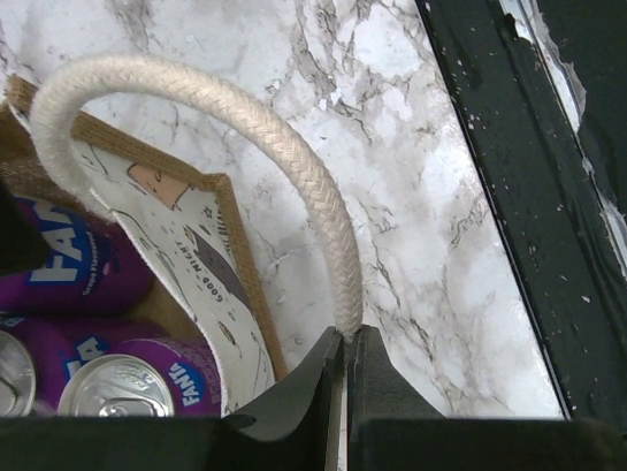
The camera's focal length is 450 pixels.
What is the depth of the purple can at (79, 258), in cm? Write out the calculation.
True size ≈ 5.2 cm
Edge pixels: (69, 314), (86, 220)
Size in pixels = √((86 − 69)² + (314 − 220)²) = 96 px
Distance = focal length × true size / size in pixels = 450 × 5.2 / 96 = 24.4 cm
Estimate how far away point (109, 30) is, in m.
0.341
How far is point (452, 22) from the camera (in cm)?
30.9
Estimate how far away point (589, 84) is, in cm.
29.1
